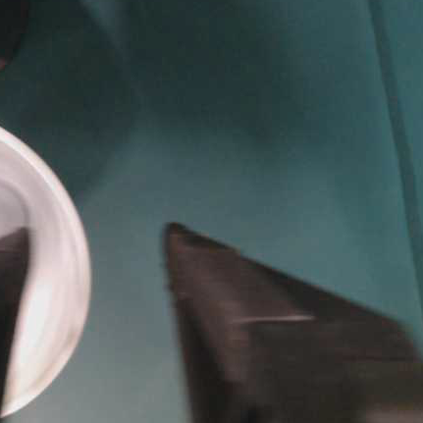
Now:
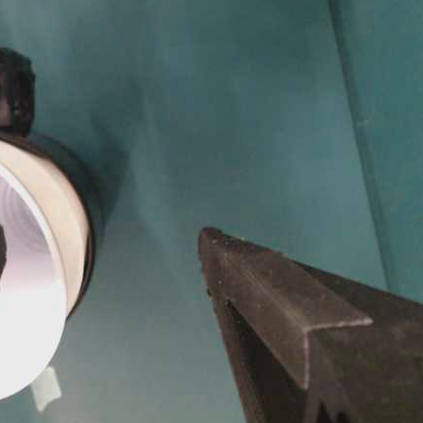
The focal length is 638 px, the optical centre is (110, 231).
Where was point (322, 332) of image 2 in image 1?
on the gripper
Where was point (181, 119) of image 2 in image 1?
out of view
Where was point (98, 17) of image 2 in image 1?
out of view
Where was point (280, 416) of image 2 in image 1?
on the gripper
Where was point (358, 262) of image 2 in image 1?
[349, 53]
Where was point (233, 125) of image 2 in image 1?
out of view
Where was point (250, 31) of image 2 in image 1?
out of view
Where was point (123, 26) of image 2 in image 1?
out of view
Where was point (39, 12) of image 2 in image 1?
out of view
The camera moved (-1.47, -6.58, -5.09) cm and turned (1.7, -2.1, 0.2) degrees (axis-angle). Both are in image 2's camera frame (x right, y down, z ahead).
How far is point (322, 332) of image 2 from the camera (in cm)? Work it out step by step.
In image 1: it moves with the camera, so can't triangulate
Depth: about 8.5 cm
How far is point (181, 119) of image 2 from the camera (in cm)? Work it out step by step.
In image 1: out of view, so can't triangulate
Depth: about 25.6 cm
